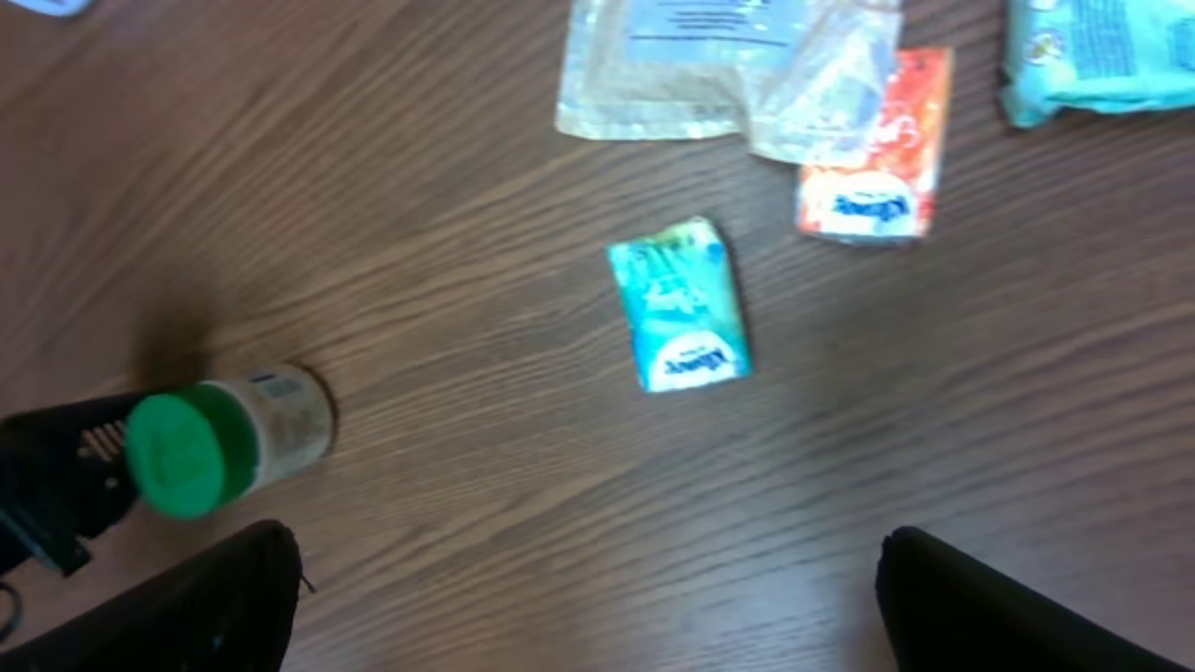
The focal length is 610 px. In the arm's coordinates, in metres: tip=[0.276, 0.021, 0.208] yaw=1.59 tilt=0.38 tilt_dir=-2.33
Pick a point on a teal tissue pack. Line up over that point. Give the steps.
Teal tissue pack: pixel (674, 273)
Where the gripper would land: (709, 347)
Offset right in the image ≈ -0.015 m
Offset up in the image ≈ 0.033 m
Image right, in the arm's axes = (cos(yaw), sin(yaw)) = (cos(1.59), sin(1.59)) = (-0.019, 1.000)
Image up, in the arm's axes = (-sin(yaw), cos(yaw)) = (-1.000, -0.019)
Move = offset right * image right + offset up * image up = -0.015 * (-0.019, 1.000) + 0.033 * (-1.000, -0.019) = (-0.033, -0.016) m
Target = tip + move = (0.276, 0.021) + (-0.033, -0.016) = (0.243, 0.005) m
Length of the move = sqrt((-0.033)^2 + (-0.016)^2) = 0.037 m
Lined up to begin with (within 0.02 m)? 0.037 >= 0.02, so no
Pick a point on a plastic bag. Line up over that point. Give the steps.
Plastic bag: pixel (686, 71)
Where the gripper would land: (709, 347)
Offset right in the image ≈ -0.014 m
Offset up in the image ≈ 0.119 m
Image right, in the arm's axes = (cos(yaw), sin(yaw)) = (cos(1.59), sin(1.59)) = (-0.019, 1.000)
Image up, in the arm's axes = (-sin(yaw), cos(yaw)) = (-1.000, -0.019)
Move = offset right * image right + offset up * image up = -0.014 * (-0.019, 1.000) + 0.119 * (-1.000, -0.019) = (-0.119, -0.016) m
Target = tip + move = (0.276, 0.021) + (-0.119, -0.016) = (0.157, 0.005) m
Length of the move = sqrt((-0.119)^2 + (-0.016)^2) = 0.120 m
Lined up to begin with (within 0.02 m)? 0.120 >= 0.02, so no
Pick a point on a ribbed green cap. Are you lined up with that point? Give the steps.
Ribbed green cap: pixel (193, 437)
Where the gripper would land: (709, 347)
Offset right in the image ≈ -0.252 m
Offset up in the image ≈ -0.053 m
Image right, in the arm's axes = (cos(yaw), sin(yaw)) = (cos(1.59), sin(1.59)) = (-0.019, 1.000)
Image up, in the arm's axes = (-sin(yaw), cos(yaw)) = (-1.000, -0.019)
Move = offset right * image right + offset up * image up = -0.252 * (-0.019, 1.000) + (-0.053) * (-1.000, -0.019) = (0.058, -0.251) m
Target = tip + move = (0.276, 0.021) + (0.058, -0.251) = (0.334, -0.230) m
Length of the move = sqrt(0.058^2 + (-0.251)^2) = 0.258 m
Lined up (within 0.02 m)? 0.258 >= 0.02, so no
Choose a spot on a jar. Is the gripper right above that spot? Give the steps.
Jar: pixel (234, 432)
Where the gripper would land: (709, 347)
Offset right in the image ≈ -0.238 m
Offset up in the image ≈ -0.052 m
Image right, in the arm's axes = (cos(yaw), sin(yaw)) = (cos(1.59), sin(1.59)) = (-0.019, 1.000)
Image up, in the arm's axes = (-sin(yaw), cos(yaw)) = (-1.000, -0.019)
Move = offset right * image right + offset up * image up = -0.238 * (-0.019, 1.000) + (-0.052) * (-1.000, -0.019) = (0.057, -0.237) m
Target = tip + move = (0.276, 0.021) + (0.057, -0.237) = (0.333, -0.216) m
Length of the move = sqrt(0.057^2 + (-0.237)^2) = 0.244 m
Lined up (within 0.02 m)? 0.244 >= 0.02, so no
